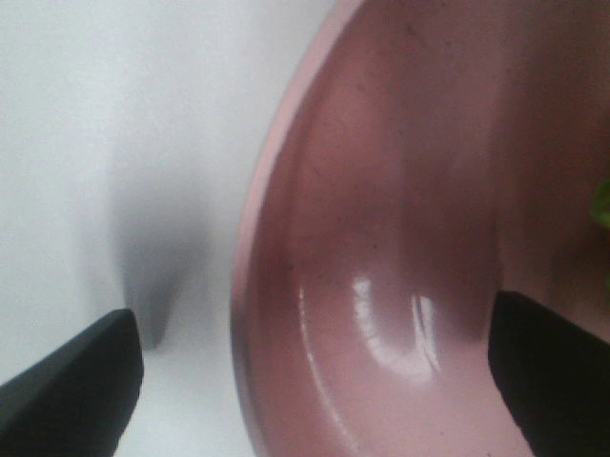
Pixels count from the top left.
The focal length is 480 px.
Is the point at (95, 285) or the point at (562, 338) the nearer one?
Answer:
point at (562, 338)
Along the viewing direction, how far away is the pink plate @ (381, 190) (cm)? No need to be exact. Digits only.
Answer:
11
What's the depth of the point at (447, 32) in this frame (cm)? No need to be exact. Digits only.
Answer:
11
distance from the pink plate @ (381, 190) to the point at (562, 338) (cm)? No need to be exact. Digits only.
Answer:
5
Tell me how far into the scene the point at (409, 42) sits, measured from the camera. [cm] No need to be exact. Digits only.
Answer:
11
